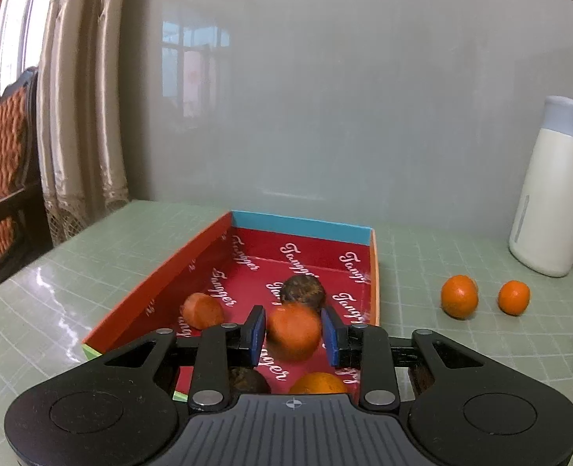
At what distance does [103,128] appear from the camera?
1.603ft

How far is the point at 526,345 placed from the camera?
198 millimetres

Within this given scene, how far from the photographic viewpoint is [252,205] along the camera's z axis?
0.545 meters

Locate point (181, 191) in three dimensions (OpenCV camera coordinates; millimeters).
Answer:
(-217, -87, 579)

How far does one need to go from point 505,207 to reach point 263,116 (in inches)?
17.84

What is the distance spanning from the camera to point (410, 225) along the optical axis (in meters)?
0.455

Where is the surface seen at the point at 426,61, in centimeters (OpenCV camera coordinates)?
(21.8, -27.2, 36.6)

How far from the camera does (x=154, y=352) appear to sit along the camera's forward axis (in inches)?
3.08

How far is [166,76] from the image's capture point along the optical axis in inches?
19.40

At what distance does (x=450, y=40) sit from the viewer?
1.111ft

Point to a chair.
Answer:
(8, 167)

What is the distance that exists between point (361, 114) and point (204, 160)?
0.300 meters

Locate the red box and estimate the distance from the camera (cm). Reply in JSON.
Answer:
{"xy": [200, 266], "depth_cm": 27.6}

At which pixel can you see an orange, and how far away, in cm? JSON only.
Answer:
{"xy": [319, 382], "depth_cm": 14.8}

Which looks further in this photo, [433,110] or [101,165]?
[101,165]

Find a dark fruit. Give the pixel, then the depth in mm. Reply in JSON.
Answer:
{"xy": [303, 292], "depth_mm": 248}

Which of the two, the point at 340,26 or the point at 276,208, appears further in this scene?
the point at 276,208

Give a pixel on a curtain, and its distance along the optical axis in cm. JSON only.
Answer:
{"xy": [82, 108], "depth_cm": 46.1}

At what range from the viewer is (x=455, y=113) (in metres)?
0.383

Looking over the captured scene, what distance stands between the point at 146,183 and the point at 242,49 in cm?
35.3

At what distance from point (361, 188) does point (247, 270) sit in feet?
0.841

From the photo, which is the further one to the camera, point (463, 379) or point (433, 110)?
point (433, 110)
